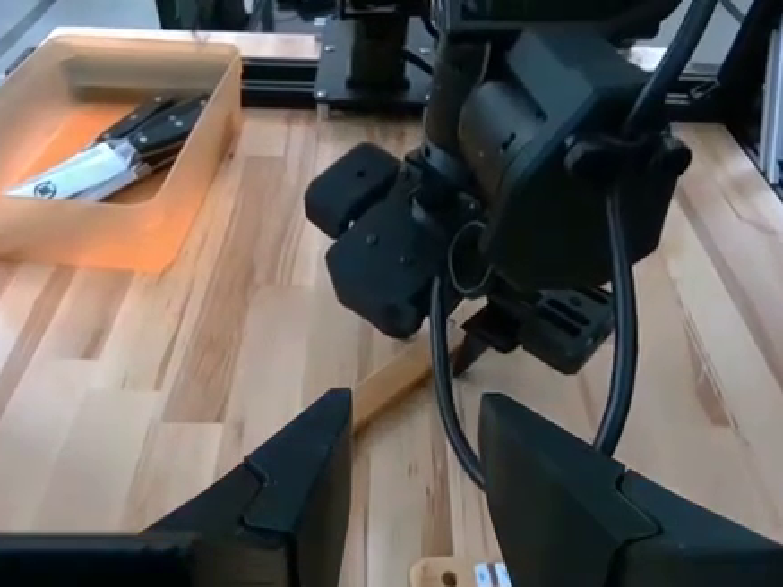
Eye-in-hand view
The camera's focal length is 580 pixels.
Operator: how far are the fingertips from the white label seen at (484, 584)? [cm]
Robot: Around 20.9 centimetres
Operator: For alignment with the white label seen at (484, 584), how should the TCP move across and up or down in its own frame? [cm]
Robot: Right 4.7 centimetres, down 15.9 centimetres
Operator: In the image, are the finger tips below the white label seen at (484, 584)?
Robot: No
